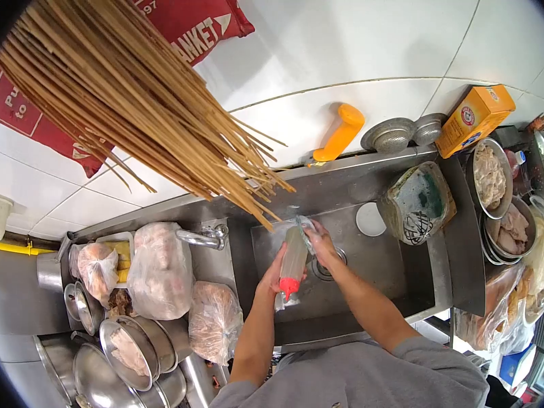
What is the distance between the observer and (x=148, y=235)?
18.31 inches

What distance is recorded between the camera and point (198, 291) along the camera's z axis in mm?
469

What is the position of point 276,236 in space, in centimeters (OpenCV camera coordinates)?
(1.5, 10.8, 69.6)

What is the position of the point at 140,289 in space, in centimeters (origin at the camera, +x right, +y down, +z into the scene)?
(-30.3, 19.3, 38.3)

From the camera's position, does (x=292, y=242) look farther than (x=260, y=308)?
Yes

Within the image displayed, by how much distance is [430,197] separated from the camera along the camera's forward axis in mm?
369

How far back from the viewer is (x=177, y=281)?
1.379 feet

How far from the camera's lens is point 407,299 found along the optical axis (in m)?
0.537

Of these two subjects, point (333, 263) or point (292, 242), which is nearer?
point (333, 263)

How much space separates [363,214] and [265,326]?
459mm

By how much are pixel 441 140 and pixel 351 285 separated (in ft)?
1.191

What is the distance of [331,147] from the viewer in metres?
0.306

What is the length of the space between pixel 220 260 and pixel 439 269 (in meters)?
0.573

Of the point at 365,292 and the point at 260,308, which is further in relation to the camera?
the point at 260,308

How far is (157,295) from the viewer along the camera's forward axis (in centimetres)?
37.0

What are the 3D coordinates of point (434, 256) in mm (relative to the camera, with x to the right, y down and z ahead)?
(410, 132, 404)

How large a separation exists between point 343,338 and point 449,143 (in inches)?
19.46

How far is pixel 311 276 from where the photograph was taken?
0.656m

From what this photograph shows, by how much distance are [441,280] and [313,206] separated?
1.431 feet

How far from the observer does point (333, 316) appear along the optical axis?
58.8 cm

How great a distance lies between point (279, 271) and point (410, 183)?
385mm
